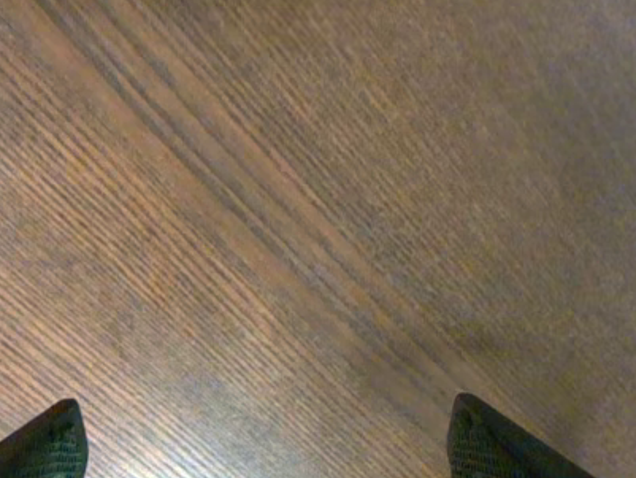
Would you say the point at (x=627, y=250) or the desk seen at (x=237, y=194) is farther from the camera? The point at (x=627, y=250) is farther.
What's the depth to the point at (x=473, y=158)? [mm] Somewhere near 180 mm.
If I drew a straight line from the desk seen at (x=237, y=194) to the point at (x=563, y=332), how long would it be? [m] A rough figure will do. The distance is about 0.14 m.
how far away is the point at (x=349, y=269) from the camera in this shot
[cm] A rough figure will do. Roughly 17 cm from the viewpoint.
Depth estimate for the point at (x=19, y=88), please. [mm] About 129 mm.
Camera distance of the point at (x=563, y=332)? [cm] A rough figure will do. 20 cm or so.
